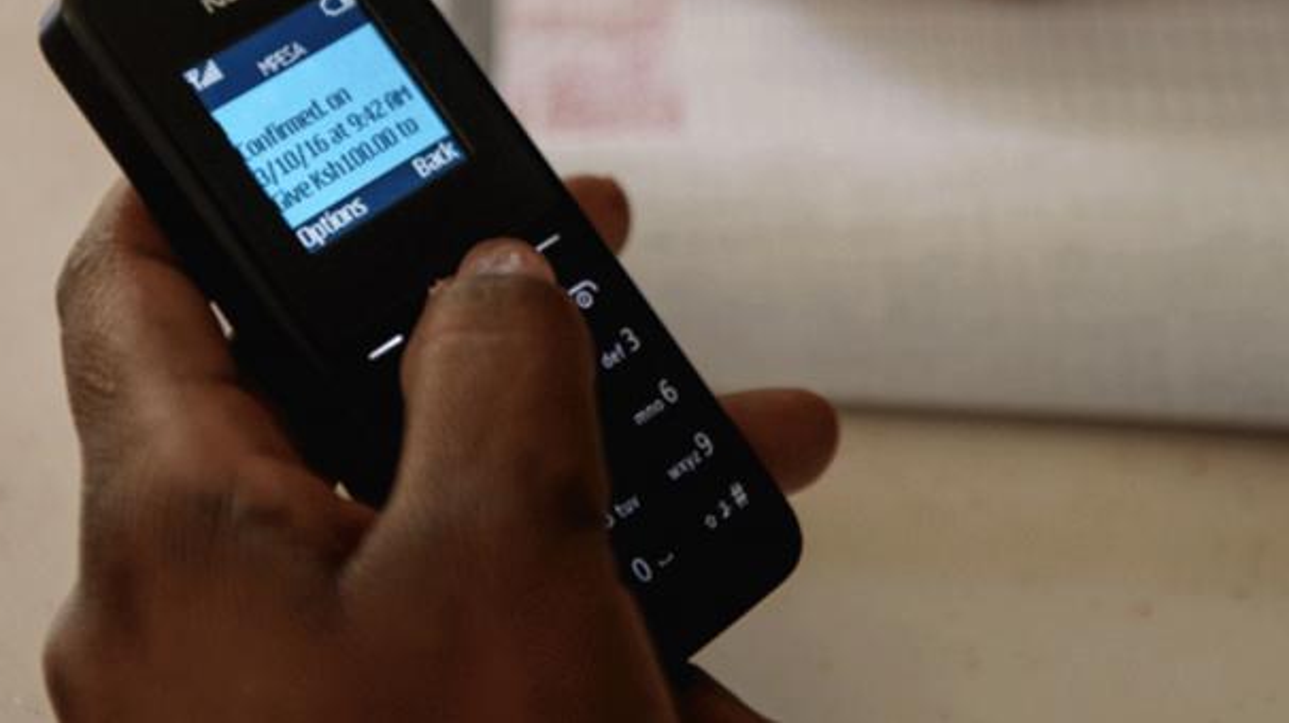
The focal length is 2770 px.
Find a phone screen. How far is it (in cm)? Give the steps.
Position in the image: (326, 118)
Edge pixels: (239, 41), (409, 194)
Apparent size = √((409 - 239)² + (194 - 41)²) = 229 px
Actual size ≈ 2.8 cm
Distance = focal length × actual size / apparent size = 2770 × 2.8 / 229 = 33.9 cm
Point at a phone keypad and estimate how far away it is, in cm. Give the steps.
Position in the image: (651, 424)
Edge pixels: (588, 232), (694, 556)
Apparent size = √((694 - 588)² + (556 - 232)²) = 341 px
Actual size ≈ 4.2 cm
Distance = focal length × actual size / apparent size = 2770 × 4.2 / 341 = 34.1 cm
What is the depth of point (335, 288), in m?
0.331
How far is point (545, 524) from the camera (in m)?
0.283
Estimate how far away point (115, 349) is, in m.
0.319
